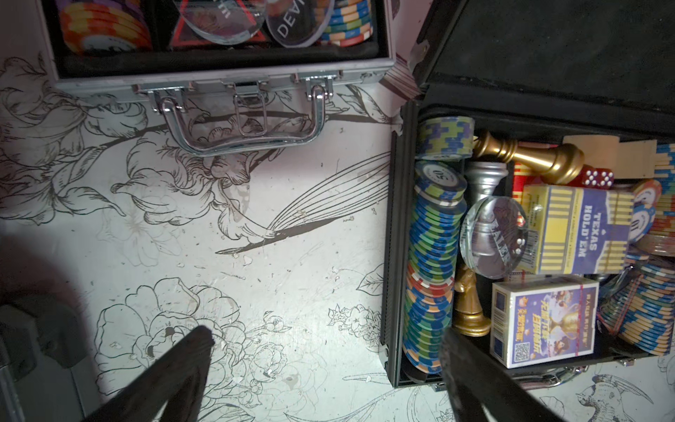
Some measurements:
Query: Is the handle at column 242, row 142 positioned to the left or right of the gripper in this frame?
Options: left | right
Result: left
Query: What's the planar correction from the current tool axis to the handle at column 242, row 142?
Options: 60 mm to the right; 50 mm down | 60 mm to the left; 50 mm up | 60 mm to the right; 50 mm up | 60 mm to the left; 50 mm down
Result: 60 mm to the left; 50 mm up
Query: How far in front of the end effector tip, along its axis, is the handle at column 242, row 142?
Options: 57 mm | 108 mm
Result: 108 mm
